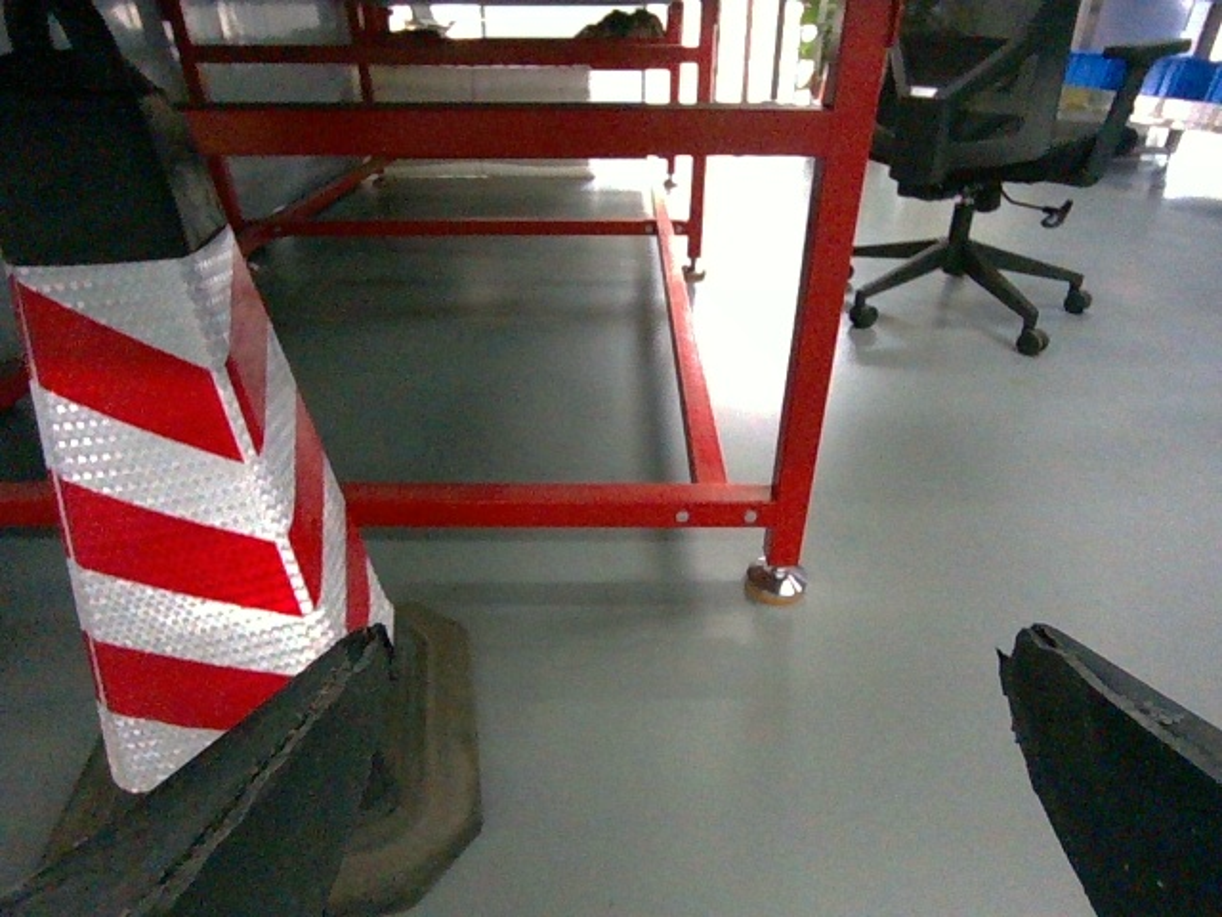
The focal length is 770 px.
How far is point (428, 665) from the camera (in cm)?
82.8
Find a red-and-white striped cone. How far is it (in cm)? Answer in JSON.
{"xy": [218, 562], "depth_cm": 54.6}
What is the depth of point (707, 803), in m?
0.728
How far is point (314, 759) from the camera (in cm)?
7.9
